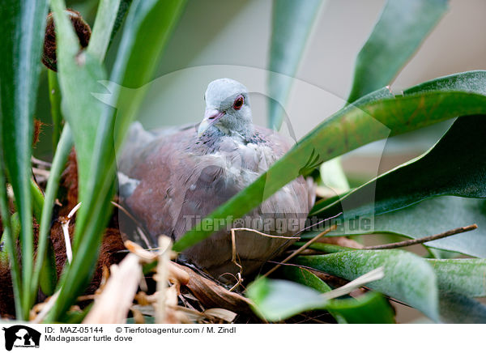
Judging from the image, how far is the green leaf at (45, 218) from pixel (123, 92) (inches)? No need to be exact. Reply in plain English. roughly 4 inches
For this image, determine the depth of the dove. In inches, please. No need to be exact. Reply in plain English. Roughly 18 inches.
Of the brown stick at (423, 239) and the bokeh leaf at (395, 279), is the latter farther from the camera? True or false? false
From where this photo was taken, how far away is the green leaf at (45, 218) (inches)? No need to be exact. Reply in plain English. 15 inches from the camera.
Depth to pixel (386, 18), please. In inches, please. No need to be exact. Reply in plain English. About 19 inches from the camera.
